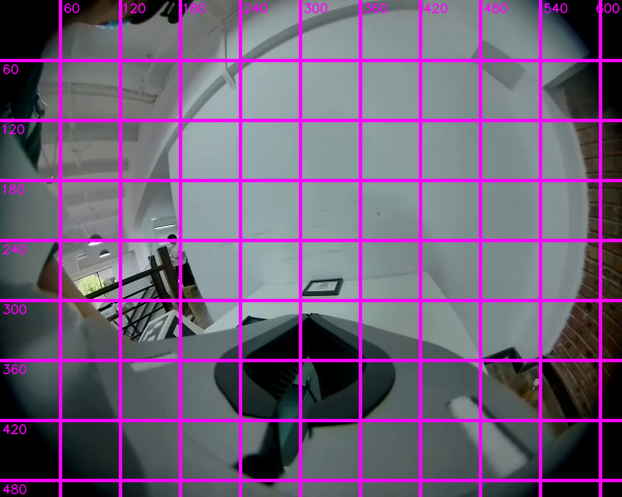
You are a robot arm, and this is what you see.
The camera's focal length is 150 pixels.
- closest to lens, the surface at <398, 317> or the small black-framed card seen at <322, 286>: The surface at <398, 317>
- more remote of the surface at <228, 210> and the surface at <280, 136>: The surface at <228, 210>
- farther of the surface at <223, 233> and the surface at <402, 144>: The surface at <223, 233>
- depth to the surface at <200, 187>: 31.7in
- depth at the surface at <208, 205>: 31.8in
